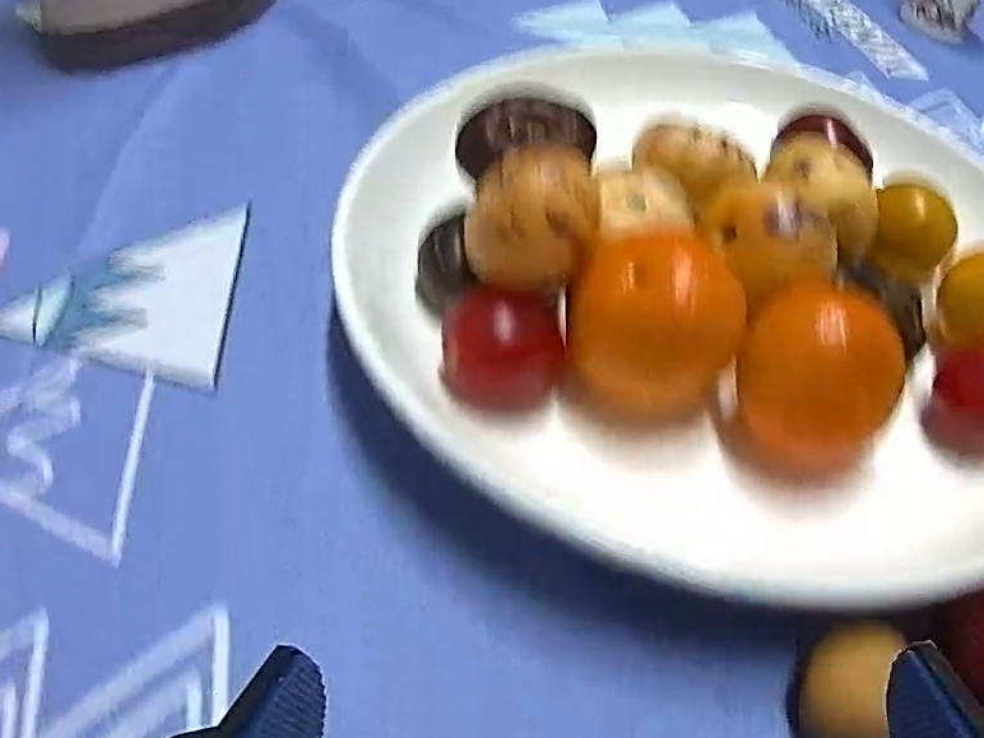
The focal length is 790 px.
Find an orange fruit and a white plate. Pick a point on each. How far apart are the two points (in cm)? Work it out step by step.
Orange fruit: pixel (657, 312), depth ≈ 18.9 cm
White plate: pixel (919, 525), depth ≈ 20.6 cm
Gap in the image plane ≈ 9.3 cm
Depth gap = 20.6 - 18.9 = 1.7 cm
Straight-line distance = sqrt(gap in the image plane^2 + depth gap^2) = sqrt(9.3^2 + 1.7^2) = 9.5 cm
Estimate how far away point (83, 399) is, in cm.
20.6
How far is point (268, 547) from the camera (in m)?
0.186
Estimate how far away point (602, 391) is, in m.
0.203
